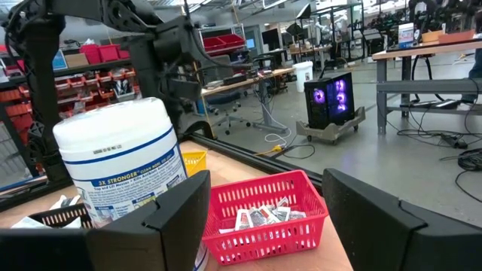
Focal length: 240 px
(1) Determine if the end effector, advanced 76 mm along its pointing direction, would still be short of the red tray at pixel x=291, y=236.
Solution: Yes
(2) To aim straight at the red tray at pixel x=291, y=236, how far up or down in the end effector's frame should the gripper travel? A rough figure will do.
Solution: Aligning the fingers with the red tray at pixel x=291, y=236, as seen in the wrist camera, takes a vertical move of 151 mm down.
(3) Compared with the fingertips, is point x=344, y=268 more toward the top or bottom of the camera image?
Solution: Point x=344, y=268 is nearer the bottom of the camera image than the fingertips.
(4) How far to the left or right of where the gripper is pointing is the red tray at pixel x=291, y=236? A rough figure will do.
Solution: The lateral move that lines the hand up with the red tray at pixel x=291, y=236 is 48 mm right.
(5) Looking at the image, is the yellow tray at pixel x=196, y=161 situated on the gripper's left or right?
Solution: From the hand's current position, the yellow tray at pixel x=196, y=161 is to the left.
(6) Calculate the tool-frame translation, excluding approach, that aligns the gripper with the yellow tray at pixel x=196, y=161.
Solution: The sideways and vertical offset from the gripper's axis to the yellow tray at pixel x=196, y=161 is 100 mm left and 162 mm down.
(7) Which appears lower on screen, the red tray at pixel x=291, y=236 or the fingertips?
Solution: The red tray at pixel x=291, y=236 is lower in the camera image.
